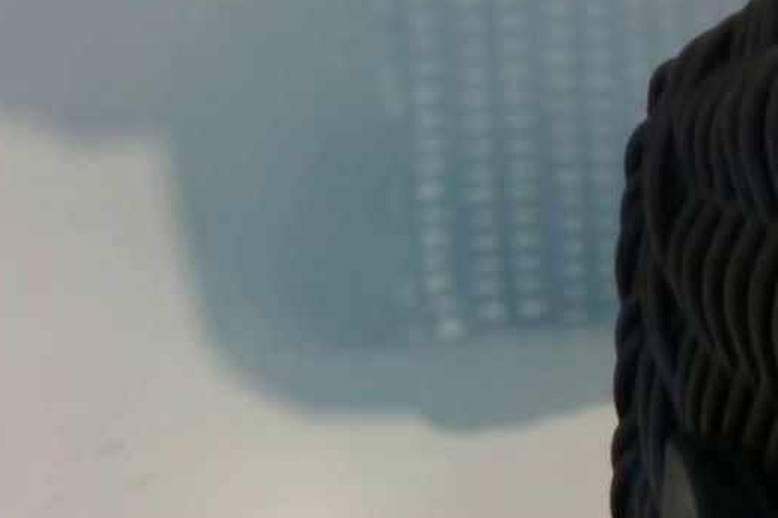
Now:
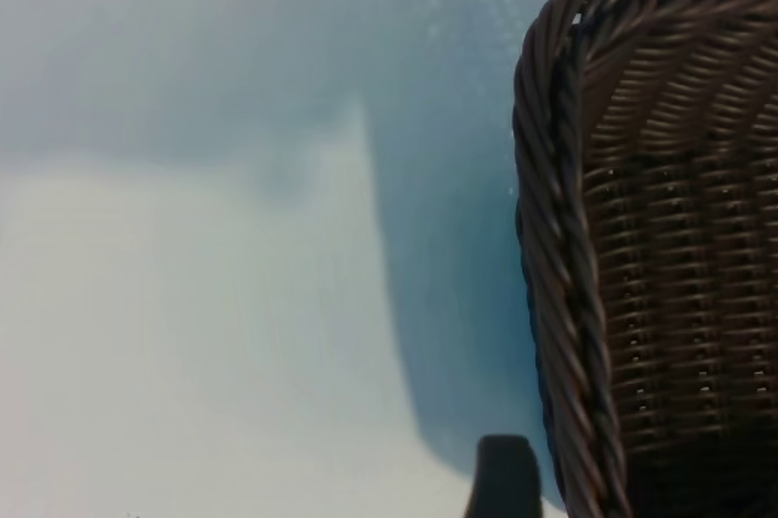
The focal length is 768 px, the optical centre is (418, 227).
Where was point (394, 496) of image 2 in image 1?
[465, 466]
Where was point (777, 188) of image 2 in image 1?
out of view
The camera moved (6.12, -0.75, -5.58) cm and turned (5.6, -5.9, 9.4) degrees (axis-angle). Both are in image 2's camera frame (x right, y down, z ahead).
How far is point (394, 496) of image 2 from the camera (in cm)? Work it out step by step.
In image 1: (465, 466)
Lens distortion: small
Corrected for the turn = (465, 466) rotated by (-5.6, 5.9, -9.4) degrees = (595, 537)
Disparity in x = 595 - 394 = 201 px
Pixels from centre = 595 - 418 = 177 px
Depth = (focal length · move right - pixels from centre · move ahead) / disparity = (768 · 6.12 - 177 · (-5.58)) / 201 = (4700.16 - (-987.66)) / 201 = 5687.82 / 201 = 28.3 cm
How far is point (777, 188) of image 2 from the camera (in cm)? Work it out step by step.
In image 1: out of view, so can't triangulate
Estimated depth ≈ 29.2 cm
